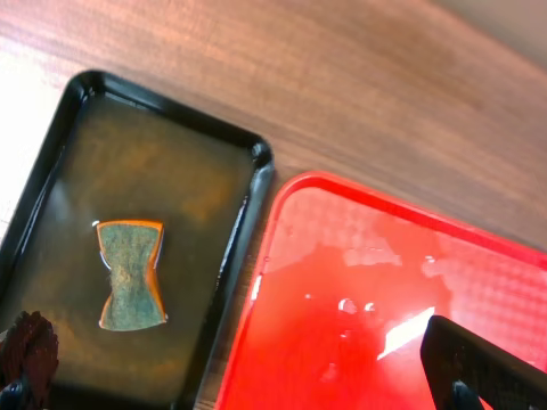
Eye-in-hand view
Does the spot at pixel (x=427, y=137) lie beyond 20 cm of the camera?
yep

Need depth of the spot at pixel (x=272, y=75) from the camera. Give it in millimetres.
386 mm

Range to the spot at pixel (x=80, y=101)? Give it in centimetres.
31 cm

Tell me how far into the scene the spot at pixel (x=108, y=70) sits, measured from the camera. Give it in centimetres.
33 cm

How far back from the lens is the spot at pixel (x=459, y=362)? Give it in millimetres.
83 mm

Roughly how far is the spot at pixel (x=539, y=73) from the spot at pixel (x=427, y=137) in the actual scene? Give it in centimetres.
20 cm

